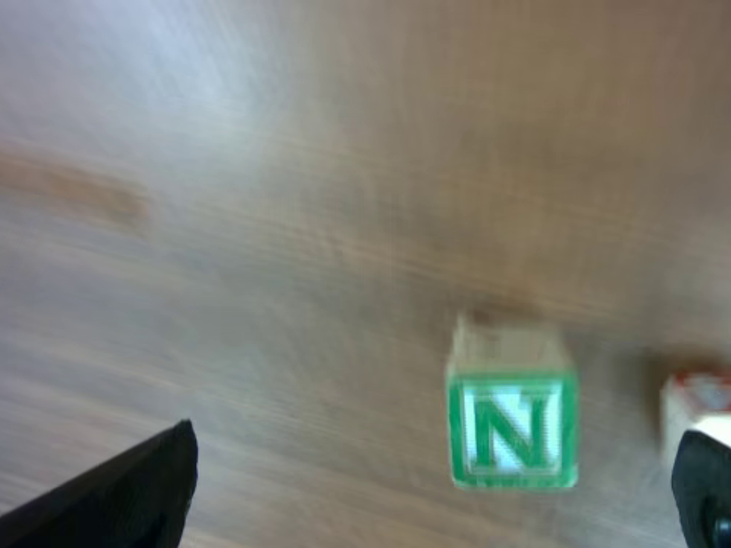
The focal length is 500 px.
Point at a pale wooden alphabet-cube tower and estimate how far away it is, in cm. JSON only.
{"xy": [512, 382], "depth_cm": 11.2}
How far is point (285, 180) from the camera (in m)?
0.17
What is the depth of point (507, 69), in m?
0.15
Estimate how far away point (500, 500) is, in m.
0.18
